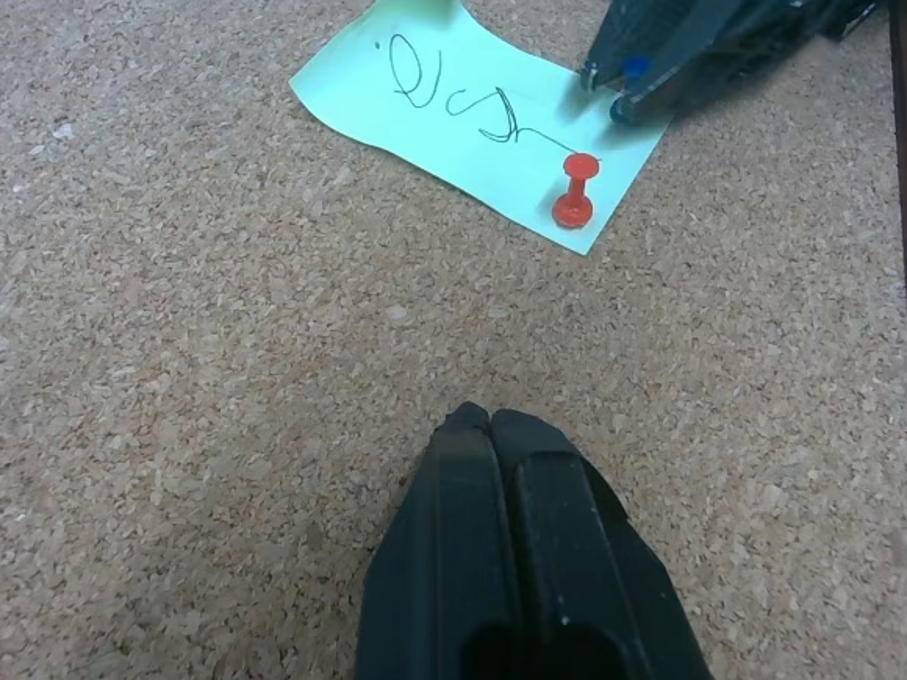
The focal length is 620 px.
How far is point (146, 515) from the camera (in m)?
0.096
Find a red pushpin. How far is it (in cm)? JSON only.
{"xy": [573, 210], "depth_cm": 12.6}
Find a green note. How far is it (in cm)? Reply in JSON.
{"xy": [413, 82], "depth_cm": 14.5}
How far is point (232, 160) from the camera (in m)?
0.131
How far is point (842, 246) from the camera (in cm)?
13.0
